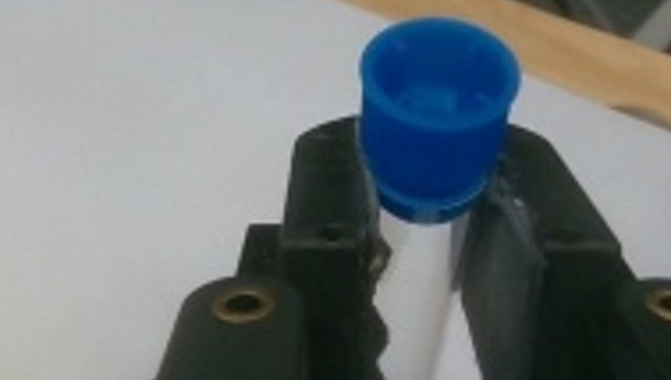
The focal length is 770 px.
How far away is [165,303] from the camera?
316 millimetres

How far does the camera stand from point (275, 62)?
434mm

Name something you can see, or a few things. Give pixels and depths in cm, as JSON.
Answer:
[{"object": "blue-capped tube", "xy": [434, 200], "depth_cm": 8.2}]

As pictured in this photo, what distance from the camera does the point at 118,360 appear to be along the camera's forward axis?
11.69 inches

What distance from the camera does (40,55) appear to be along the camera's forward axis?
0.439m

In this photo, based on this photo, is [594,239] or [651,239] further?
[651,239]

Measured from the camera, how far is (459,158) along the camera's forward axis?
7.7 centimetres

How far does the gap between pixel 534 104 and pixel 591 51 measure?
0.097 meters

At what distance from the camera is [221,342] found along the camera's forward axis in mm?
65

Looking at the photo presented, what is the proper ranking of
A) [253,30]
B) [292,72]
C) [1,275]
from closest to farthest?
[1,275] → [292,72] → [253,30]

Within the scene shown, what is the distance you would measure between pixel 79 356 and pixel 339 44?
0.231 m

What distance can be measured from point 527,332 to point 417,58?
0.029 m

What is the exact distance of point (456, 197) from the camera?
82 millimetres

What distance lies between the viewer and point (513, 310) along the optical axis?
3.12 inches

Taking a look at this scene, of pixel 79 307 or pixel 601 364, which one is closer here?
pixel 601 364

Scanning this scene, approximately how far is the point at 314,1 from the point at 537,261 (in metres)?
0.425

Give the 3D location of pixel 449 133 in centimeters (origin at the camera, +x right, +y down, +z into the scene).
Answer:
(1.1, -0.5, 7.3)

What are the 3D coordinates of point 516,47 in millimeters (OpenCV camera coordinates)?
(114, -89, 478)
